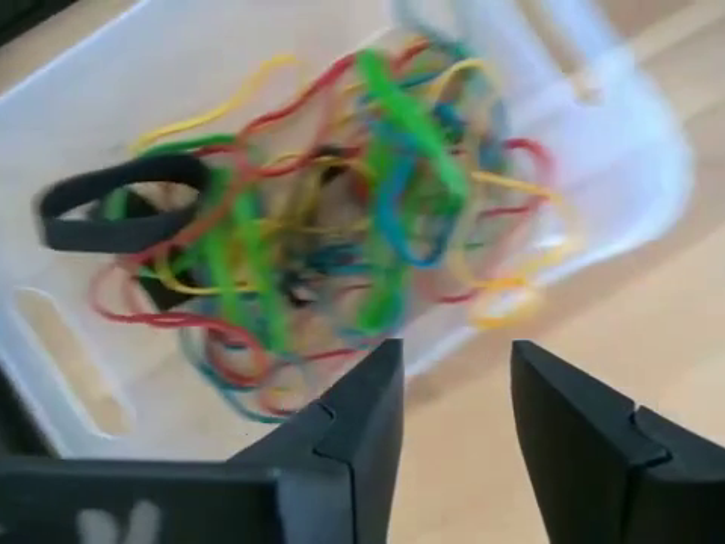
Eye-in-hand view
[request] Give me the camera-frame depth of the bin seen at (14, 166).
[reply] 23 cm.
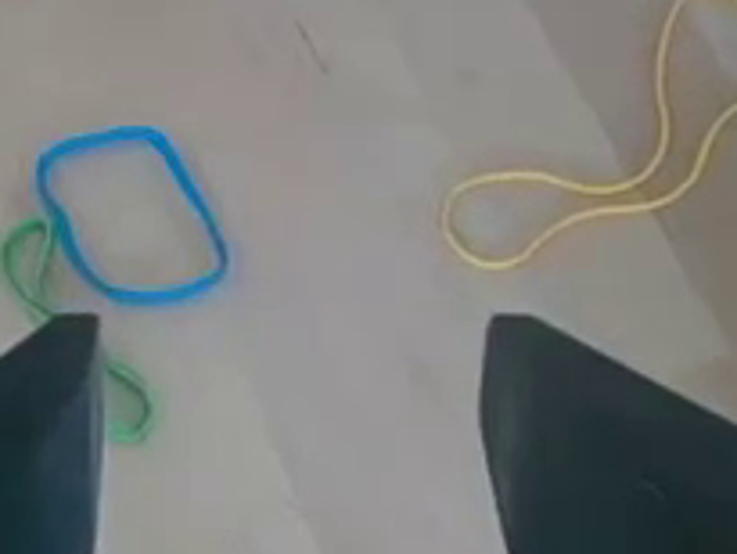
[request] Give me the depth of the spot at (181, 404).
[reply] 35 cm.
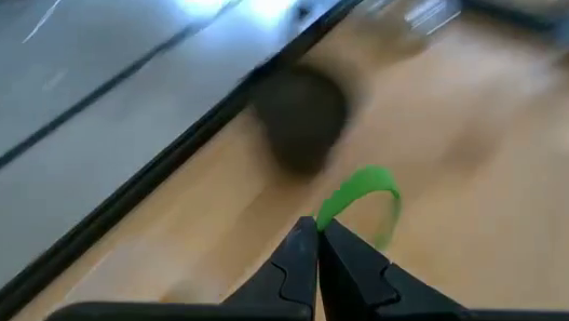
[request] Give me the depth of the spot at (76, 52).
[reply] 188 cm.
